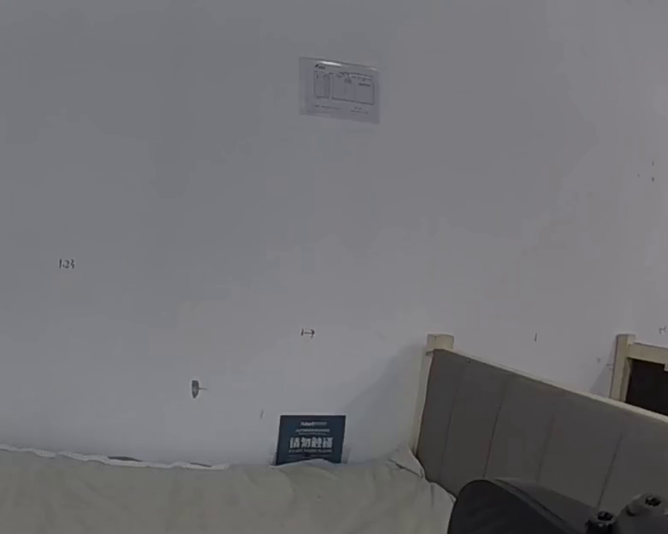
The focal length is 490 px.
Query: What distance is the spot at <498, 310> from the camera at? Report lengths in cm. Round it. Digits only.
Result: 143
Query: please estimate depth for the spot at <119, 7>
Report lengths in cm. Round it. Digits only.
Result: 107
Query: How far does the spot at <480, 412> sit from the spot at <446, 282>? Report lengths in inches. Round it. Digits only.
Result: 18
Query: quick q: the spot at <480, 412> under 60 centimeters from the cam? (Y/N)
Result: N
